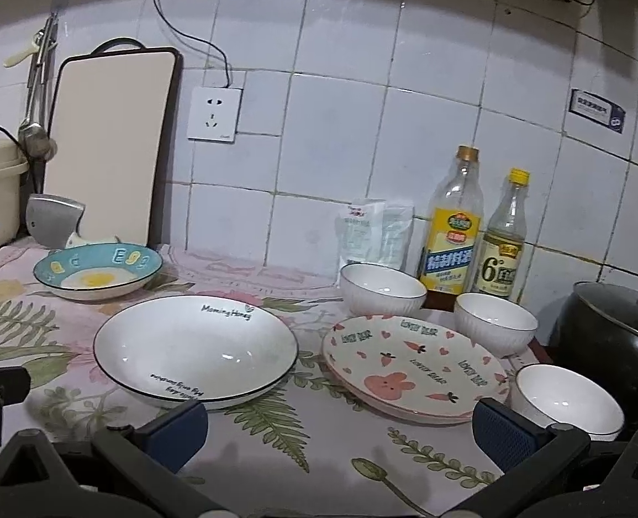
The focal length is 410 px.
which one is more distant pixel (228, 154) or pixel (532, 408)
pixel (228, 154)
which one is more distant pixel (241, 252) or pixel (311, 11)
pixel (241, 252)
Length of the straight line joining pixel (532, 408) and pixel (185, 68)? No need to be exact.
around 68 cm
Is pixel (177, 133) more distant from the camera than 100 cm?
no
Please report the distance between the lens and pixel (162, 59). No need to be exact.
around 60 cm
Distance, pixel (241, 252) to pixel (228, 154)? No need to be exact.
around 17 cm
